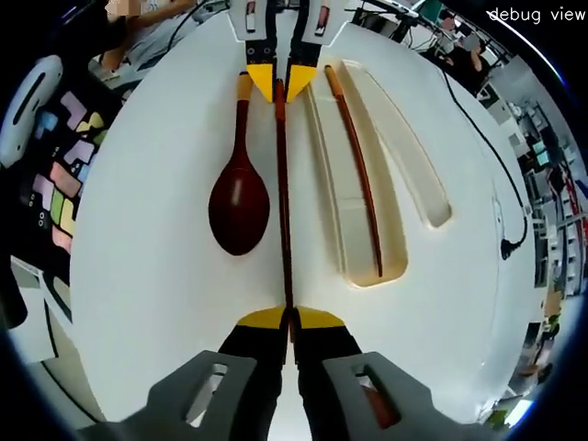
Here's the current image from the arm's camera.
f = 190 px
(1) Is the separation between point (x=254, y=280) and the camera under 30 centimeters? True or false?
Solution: true
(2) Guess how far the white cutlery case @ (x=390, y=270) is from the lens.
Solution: 12.5 centimeters
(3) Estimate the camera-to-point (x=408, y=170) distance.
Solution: 16.3 centimeters
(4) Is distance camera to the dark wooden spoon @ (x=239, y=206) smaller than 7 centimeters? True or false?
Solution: false
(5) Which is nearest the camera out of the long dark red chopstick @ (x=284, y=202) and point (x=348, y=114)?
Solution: the long dark red chopstick @ (x=284, y=202)
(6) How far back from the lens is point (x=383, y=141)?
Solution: 16.7 centimeters
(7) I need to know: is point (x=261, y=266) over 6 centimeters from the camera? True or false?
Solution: true
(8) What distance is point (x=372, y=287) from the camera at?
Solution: 13.1 centimeters
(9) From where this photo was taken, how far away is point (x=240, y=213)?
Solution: 11.6 centimeters
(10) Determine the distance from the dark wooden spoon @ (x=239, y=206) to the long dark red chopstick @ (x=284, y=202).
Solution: 3.2 centimeters
